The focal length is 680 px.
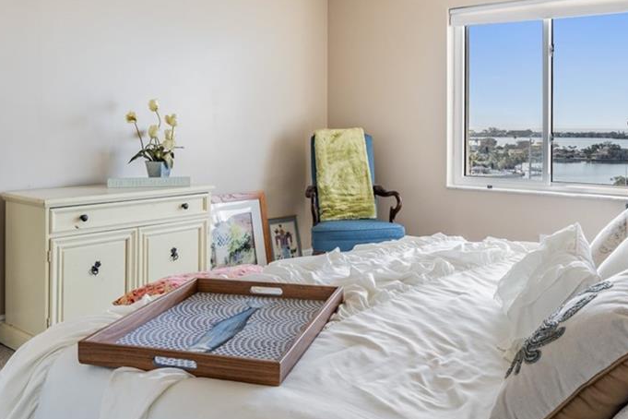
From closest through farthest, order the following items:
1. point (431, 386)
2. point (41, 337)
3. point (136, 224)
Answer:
point (431, 386) < point (41, 337) < point (136, 224)

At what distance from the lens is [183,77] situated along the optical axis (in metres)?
4.51

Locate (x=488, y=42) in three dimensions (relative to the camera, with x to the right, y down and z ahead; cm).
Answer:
(126, -122, 479)

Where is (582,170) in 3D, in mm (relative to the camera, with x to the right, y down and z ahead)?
(1773, -276, 4458)

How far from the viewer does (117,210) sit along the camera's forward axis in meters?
3.65

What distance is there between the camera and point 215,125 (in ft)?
15.6

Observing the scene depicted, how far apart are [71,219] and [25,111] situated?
76 centimetres

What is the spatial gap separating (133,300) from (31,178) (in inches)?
77.3

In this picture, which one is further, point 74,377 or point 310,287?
point 310,287

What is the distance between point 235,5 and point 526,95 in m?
2.17

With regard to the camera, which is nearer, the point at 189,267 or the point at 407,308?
the point at 407,308

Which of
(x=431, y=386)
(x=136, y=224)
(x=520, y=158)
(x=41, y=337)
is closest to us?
(x=431, y=386)

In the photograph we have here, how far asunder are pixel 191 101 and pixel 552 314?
135 inches

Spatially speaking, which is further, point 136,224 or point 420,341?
point 136,224

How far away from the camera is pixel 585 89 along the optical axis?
441 centimetres

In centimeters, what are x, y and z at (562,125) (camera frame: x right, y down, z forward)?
(168, -59, 453)

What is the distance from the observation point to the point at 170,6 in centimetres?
437

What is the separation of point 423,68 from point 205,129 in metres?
1.68

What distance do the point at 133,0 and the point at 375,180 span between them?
2.29 metres

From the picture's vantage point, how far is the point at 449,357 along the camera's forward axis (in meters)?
1.66

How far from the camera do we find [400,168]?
5213 millimetres

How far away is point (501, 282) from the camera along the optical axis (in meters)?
2.06

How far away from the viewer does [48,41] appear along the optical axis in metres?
3.78
